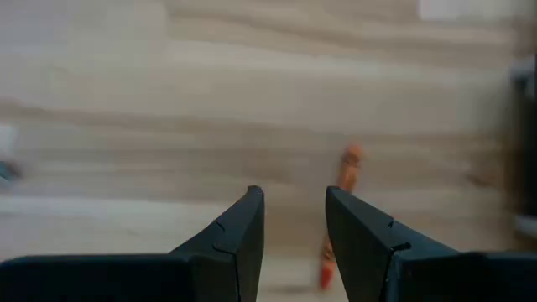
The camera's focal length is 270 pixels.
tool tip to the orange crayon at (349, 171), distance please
roughly 8.0 cm
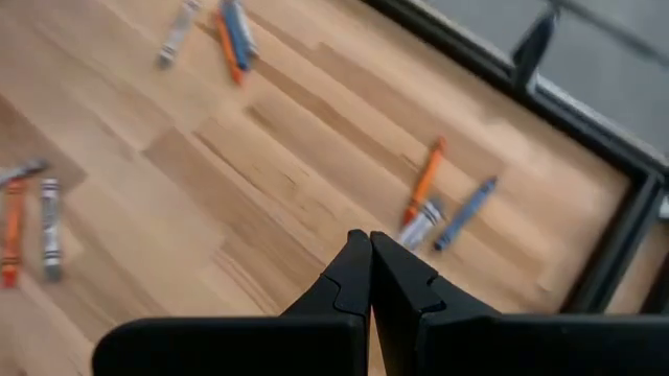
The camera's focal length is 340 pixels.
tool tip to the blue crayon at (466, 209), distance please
roughly 22.3 cm
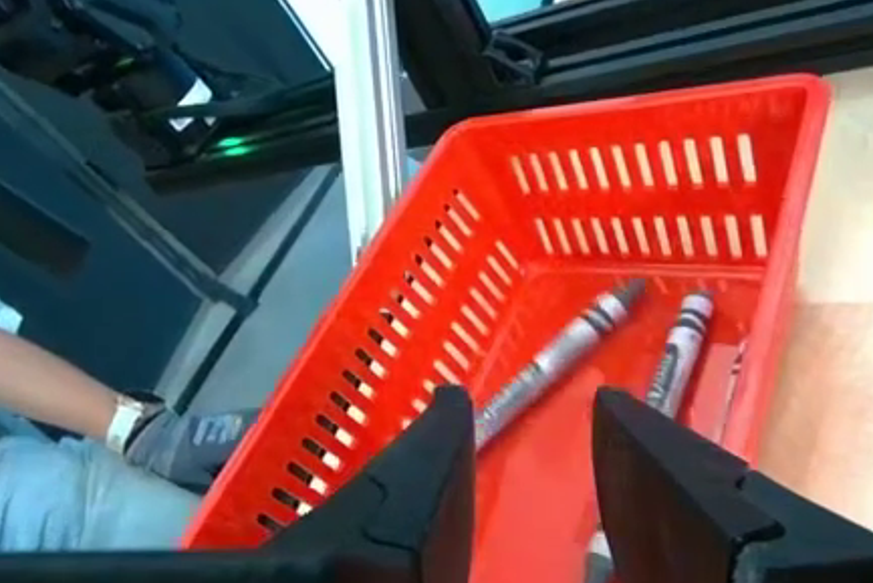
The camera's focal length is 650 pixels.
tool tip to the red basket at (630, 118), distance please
roughly 10.5 cm
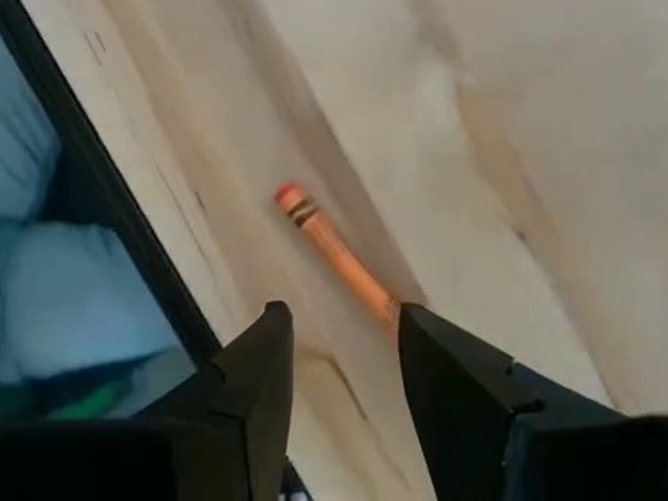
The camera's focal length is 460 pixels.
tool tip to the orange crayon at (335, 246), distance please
roughly 5.1 cm
